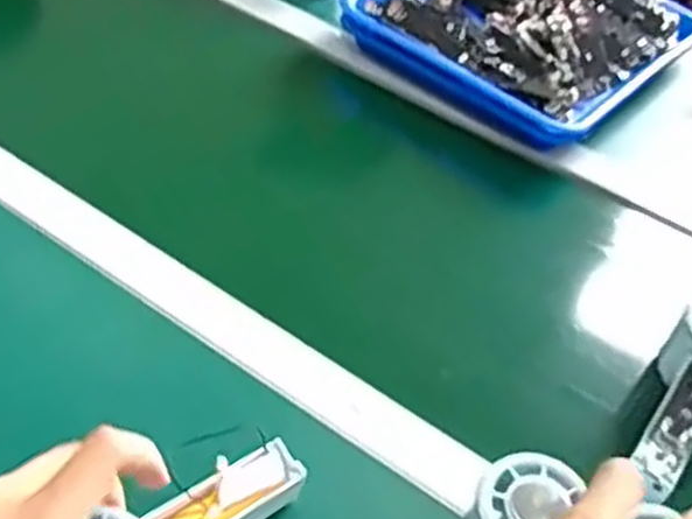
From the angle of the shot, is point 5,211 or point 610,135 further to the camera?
point 610,135

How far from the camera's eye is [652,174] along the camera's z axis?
803 millimetres

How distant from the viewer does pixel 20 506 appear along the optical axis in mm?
368

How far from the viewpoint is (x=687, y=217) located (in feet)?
2.531

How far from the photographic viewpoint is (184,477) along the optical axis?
45.2 centimetres

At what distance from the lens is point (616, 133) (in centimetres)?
83.7

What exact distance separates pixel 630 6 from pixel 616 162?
225mm

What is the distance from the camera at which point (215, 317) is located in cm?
59.3

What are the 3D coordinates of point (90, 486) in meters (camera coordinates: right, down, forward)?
(-0.108, 0.096, 0.379)

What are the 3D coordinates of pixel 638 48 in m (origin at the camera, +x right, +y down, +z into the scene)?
(0.282, -0.205, 0.892)

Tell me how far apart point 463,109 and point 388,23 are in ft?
0.345

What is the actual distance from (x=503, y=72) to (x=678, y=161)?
177 mm

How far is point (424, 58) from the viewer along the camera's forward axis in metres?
0.798

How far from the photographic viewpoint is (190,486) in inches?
17.78

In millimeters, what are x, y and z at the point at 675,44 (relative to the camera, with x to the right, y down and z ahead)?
(323, -213, 910)

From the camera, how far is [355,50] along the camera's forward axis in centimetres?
85.3

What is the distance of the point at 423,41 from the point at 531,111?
0.398 ft

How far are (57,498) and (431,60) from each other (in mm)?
543

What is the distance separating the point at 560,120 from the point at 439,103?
114 mm
